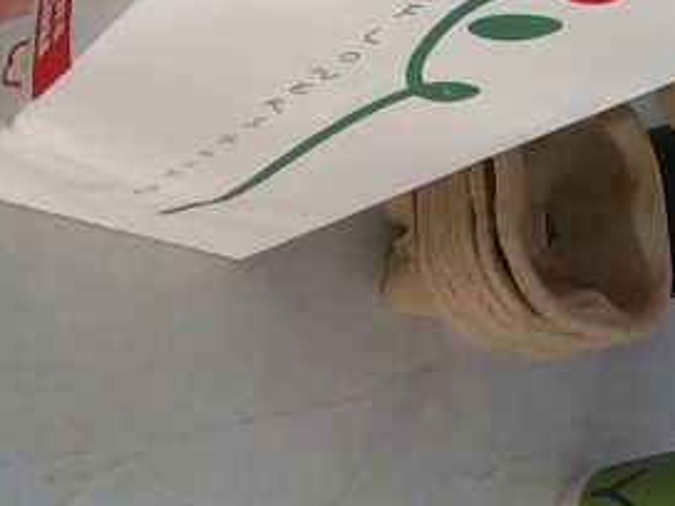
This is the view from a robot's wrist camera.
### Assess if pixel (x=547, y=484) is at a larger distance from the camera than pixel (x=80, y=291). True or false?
true

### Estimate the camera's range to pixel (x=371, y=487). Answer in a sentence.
Its depth is about 378 millimetres.

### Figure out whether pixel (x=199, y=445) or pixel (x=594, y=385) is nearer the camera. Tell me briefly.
Pixel (x=199, y=445), I think.

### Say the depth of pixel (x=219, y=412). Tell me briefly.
About 343 millimetres from the camera.

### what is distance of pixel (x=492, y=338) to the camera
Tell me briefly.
Estimated at 366 millimetres.

